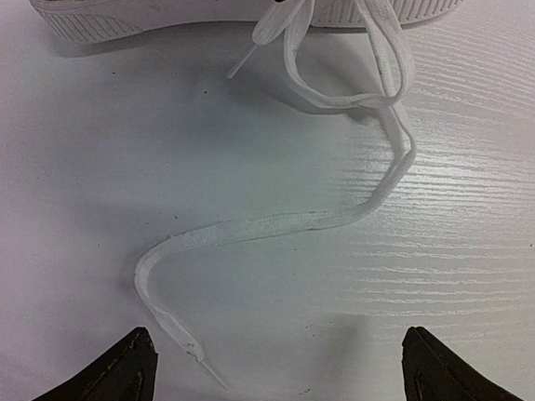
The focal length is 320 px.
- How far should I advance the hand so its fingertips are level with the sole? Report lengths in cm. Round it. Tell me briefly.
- Roughly 8cm.
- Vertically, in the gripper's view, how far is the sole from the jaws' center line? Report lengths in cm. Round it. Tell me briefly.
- 11cm up.
